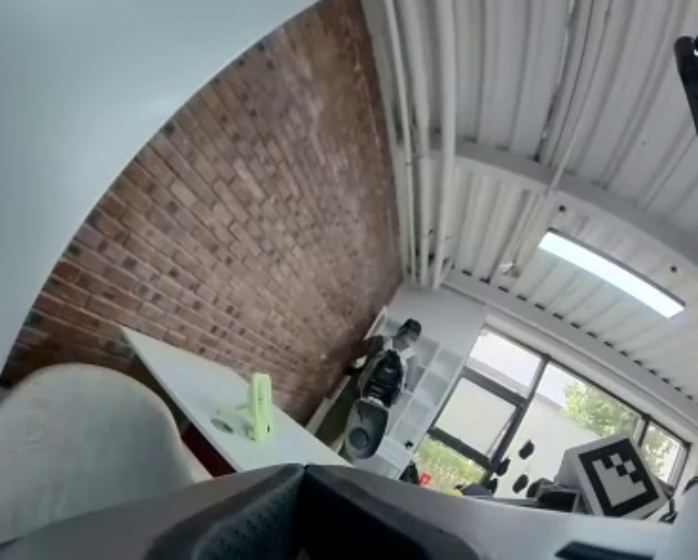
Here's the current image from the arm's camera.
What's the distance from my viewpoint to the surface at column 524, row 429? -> ~297.8 centimetres
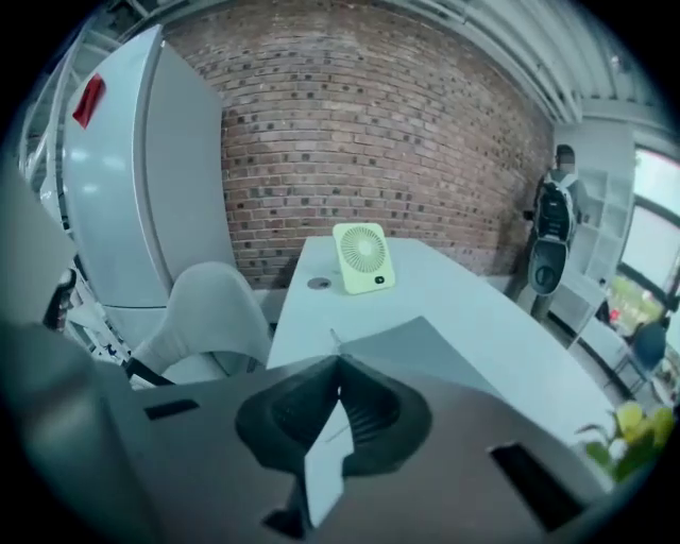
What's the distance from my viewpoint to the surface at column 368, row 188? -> ~84.7 centimetres
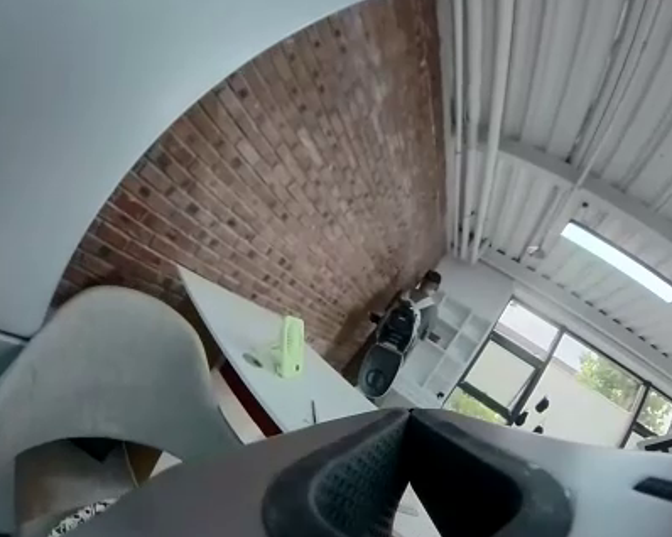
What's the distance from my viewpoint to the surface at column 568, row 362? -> ~244.6 centimetres
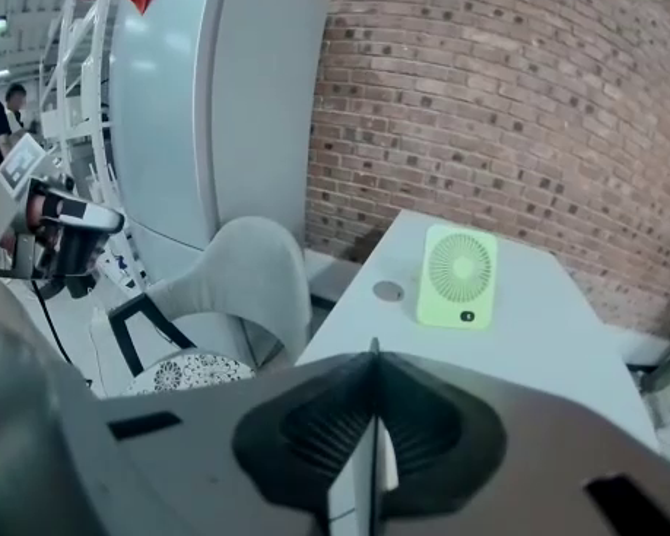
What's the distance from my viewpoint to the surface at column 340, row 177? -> ~93.2 centimetres
